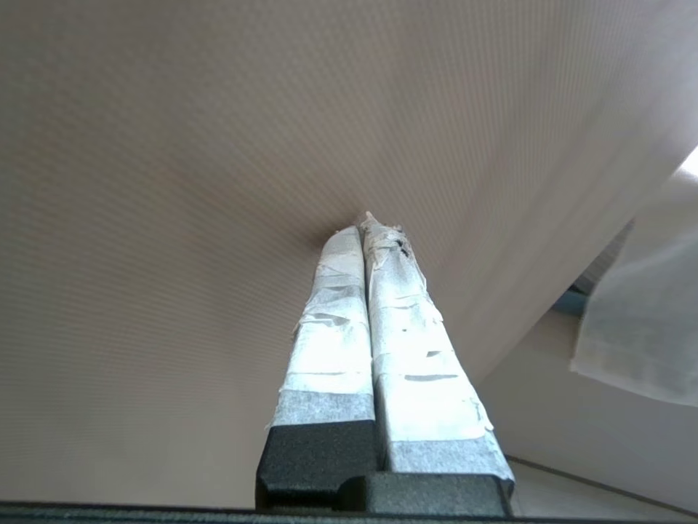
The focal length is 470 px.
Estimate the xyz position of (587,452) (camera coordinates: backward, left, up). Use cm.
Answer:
(-73.4, -36.8, -29.4)

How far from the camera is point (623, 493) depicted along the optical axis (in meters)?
0.841

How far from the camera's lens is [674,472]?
28.02 inches

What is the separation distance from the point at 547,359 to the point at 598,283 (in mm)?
107

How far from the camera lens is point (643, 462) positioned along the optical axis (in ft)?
2.327

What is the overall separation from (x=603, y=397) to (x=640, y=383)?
0.064 meters

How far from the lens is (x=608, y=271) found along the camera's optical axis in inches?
19.87

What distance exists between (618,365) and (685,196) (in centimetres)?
20.8

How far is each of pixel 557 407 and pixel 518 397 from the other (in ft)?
0.173

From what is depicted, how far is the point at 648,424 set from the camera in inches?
24.30

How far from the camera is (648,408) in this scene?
1.925 feet

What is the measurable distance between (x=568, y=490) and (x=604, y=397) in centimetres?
36.7

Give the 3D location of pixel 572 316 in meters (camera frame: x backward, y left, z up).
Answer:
(-0.573, -0.268, -0.065)

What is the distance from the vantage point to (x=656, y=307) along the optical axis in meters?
0.513

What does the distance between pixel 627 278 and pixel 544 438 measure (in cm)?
34.3

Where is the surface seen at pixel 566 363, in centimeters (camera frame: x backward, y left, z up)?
(-55.7, -25.4, -11.9)

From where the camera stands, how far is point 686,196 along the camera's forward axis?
17.08 inches

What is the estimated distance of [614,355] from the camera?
54.5 centimetres
